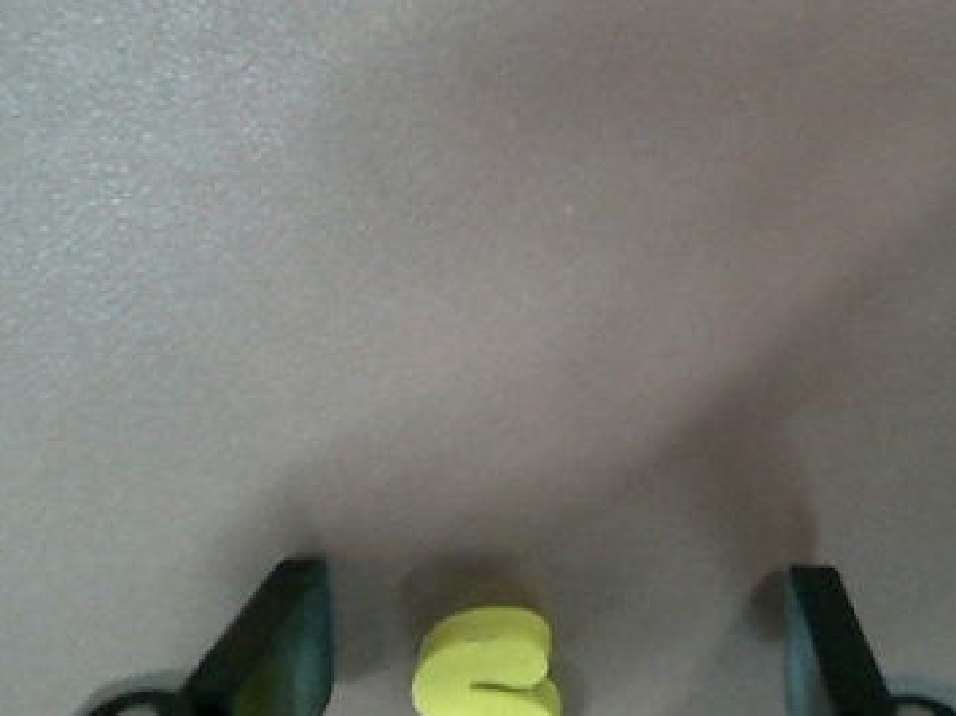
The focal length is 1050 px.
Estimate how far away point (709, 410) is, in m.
0.148
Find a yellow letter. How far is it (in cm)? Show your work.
Pixel: (480, 685)
Edge pixels: (420, 709), (555, 690)
Span in pixels = √((555 - 420)² + (709 - 690)²) = 136 px
Physical span ≈ 1.9 cm
Depth = focal length × physical span / span in pixels = 1050 × 1.9 / 136 = 14.7 cm
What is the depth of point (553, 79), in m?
0.139
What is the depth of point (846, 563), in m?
0.152
